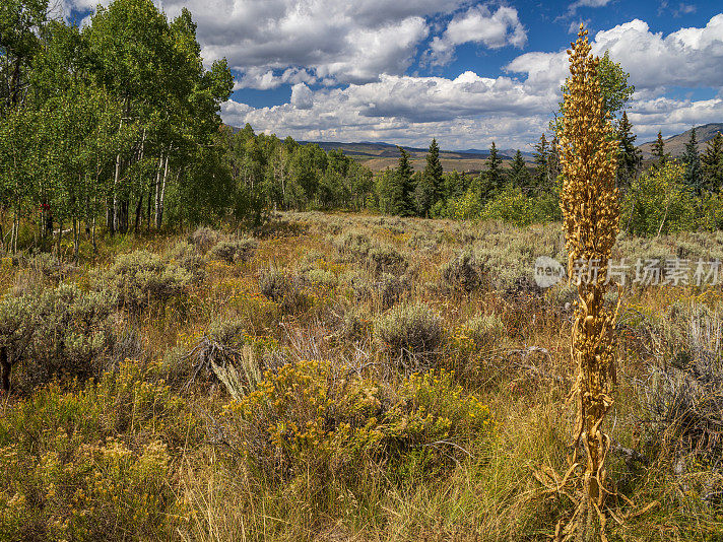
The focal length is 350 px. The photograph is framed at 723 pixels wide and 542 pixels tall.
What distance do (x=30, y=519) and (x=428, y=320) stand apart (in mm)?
3650

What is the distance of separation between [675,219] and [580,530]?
19877 mm

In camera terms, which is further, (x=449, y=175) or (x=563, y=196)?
(x=449, y=175)

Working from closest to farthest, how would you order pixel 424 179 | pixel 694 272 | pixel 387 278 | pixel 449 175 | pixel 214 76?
pixel 387 278
pixel 694 272
pixel 214 76
pixel 424 179
pixel 449 175

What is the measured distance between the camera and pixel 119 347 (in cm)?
396

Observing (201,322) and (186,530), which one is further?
(201,322)

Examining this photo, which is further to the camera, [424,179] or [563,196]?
[424,179]

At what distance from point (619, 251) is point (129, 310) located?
1245cm

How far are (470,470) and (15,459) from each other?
322 cm

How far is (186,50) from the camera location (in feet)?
54.3

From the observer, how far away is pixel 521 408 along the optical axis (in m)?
3.21

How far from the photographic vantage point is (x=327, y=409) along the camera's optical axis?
110 inches

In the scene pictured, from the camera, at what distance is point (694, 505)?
2.17 meters

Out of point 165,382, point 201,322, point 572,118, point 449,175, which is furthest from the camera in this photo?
point 449,175

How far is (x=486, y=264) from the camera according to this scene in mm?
7683

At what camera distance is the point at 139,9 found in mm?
13214

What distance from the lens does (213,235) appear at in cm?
1368

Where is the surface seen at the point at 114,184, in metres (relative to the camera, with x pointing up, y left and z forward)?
(2.61, 7.46, 10.30)

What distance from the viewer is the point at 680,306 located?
4795mm

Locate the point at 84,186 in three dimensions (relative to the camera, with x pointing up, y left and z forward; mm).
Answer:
(2360, 7710, 9500)

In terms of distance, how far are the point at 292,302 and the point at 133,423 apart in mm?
3141

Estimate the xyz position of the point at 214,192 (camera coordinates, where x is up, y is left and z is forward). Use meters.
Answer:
(3.93, 7.34, 17.20)

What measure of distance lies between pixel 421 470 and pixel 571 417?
50.9 inches
